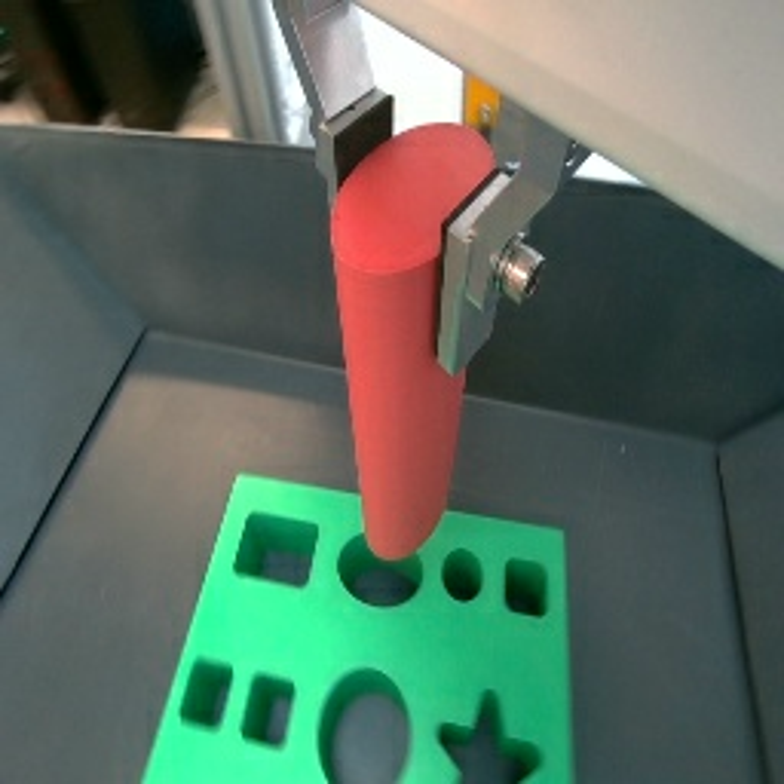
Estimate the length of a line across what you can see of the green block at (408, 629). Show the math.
Actual size ≈ 23.1 cm
Endpoints: (191, 629), (565, 629)
Size in pixels = 565 - 191 = 374 px
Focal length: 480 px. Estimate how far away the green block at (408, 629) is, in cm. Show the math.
Depth = focal length × actual size / size in pixels = 480 × 23.1 / 374 = 29.6 cm
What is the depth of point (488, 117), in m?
0.364
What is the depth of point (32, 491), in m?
0.394
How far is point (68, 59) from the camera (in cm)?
162.0
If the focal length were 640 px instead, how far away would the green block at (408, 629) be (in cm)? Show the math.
Depth = focal length × actual size / size in pixels = 640 × 23.1 / 374 = 39.5 cm
